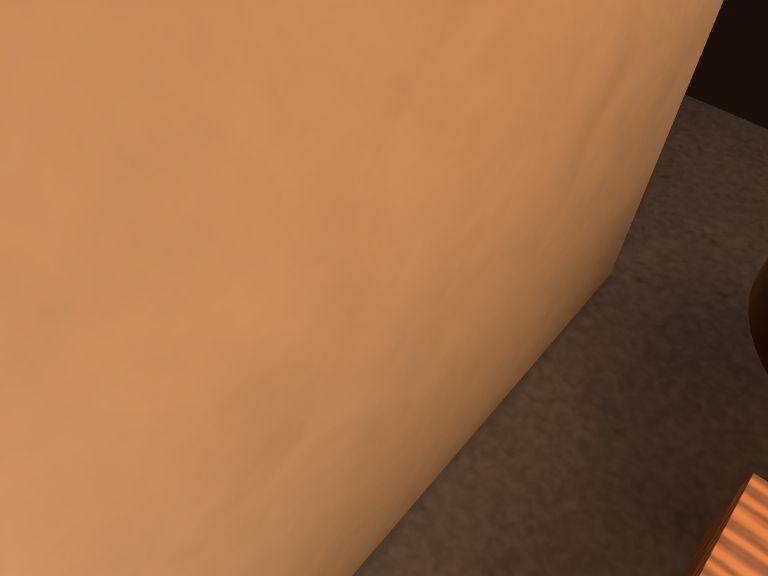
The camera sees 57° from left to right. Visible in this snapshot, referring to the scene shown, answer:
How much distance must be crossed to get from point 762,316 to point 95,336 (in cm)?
171.6

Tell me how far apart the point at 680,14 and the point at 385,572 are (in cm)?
191.2

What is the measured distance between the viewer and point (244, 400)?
1122 mm

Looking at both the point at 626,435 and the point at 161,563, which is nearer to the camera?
the point at 161,563

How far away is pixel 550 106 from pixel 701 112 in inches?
118.94

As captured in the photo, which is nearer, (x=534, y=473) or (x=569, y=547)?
(x=569, y=547)

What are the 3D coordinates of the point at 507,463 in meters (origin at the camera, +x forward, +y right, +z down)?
(2.587, 0.454, 0.645)

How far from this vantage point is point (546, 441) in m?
2.65

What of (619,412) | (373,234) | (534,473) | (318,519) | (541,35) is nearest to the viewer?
(373,234)

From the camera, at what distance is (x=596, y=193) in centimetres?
223.3

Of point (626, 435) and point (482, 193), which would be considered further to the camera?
point (626, 435)

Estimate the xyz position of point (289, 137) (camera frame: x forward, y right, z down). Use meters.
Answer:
(0.867, -0.116, -0.186)

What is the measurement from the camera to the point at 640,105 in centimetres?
209.9

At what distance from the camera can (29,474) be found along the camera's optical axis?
811 mm

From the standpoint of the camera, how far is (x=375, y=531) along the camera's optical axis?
88.36 inches

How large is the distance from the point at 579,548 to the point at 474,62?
184.0 cm

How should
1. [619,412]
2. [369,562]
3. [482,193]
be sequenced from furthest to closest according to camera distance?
[619,412] → [369,562] → [482,193]

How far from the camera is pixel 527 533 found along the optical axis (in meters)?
2.42

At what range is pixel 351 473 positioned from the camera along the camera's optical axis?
1.75m

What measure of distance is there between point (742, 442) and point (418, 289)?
1865 millimetres

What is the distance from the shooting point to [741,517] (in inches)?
62.14

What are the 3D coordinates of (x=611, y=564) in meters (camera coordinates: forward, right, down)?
(2.357, 0.763, 0.927)

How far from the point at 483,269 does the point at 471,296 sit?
0.08m
